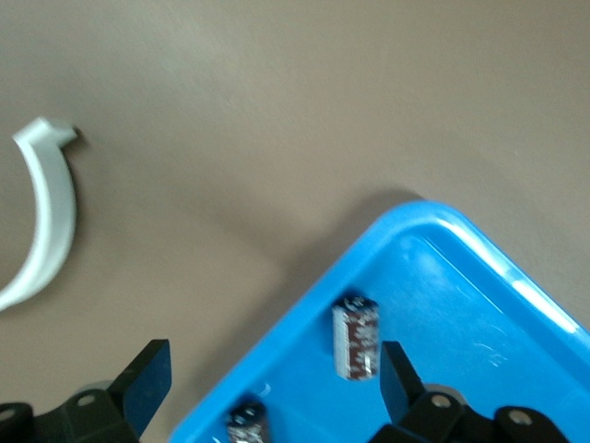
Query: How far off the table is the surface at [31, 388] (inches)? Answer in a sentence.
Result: Its height is 0.0 inches.
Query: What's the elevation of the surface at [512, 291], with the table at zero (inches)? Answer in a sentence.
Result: Its height is 1.3 inches.
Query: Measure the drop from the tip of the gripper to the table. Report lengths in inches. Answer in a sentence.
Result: The drop is 3.5 inches.
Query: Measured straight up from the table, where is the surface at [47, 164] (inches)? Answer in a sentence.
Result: Its height is 0.7 inches.
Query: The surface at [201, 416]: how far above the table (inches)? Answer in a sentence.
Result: Its height is 1.2 inches.
